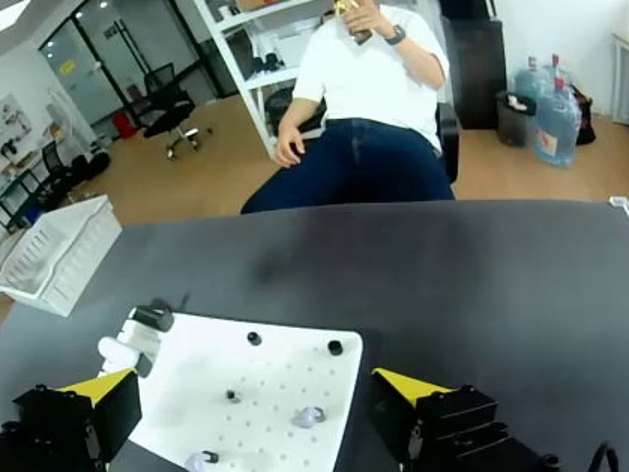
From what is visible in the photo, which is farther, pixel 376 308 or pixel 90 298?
pixel 90 298

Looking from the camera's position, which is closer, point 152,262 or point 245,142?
point 152,262

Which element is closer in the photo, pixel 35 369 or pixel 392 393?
pixel 392 393

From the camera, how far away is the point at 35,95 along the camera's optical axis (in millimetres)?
2674

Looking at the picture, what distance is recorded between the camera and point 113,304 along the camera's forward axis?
1.302 ft

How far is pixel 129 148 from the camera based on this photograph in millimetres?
3577

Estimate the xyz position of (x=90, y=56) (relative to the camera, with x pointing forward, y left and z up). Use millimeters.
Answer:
(2916, 2772, 2492)

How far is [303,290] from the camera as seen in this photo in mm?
331

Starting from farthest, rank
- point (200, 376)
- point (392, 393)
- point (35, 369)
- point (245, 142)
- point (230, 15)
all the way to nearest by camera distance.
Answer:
point (245, 142), point (230, 15), point (35, 369), point (200, 376), point (392, 393)

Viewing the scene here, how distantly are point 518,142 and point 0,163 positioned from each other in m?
4.93

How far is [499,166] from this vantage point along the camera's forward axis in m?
1.50

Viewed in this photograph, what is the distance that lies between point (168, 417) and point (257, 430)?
97 millimetres

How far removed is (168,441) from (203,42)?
12.867ft

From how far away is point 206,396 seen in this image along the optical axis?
0.849 ft

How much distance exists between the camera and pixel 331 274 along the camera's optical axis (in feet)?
1.11

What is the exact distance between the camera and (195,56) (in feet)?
10.48

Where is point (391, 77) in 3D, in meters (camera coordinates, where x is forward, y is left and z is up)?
(0.838, -0.238, 0.466)

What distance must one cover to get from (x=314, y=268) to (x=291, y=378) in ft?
0.42

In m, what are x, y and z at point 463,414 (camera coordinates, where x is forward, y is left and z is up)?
(0.070, -0.042, -0.046)

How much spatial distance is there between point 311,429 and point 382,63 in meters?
0.92

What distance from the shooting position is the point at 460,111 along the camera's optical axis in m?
1.78

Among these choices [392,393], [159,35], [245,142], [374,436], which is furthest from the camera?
[159,35]

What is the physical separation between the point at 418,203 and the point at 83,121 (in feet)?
16.19
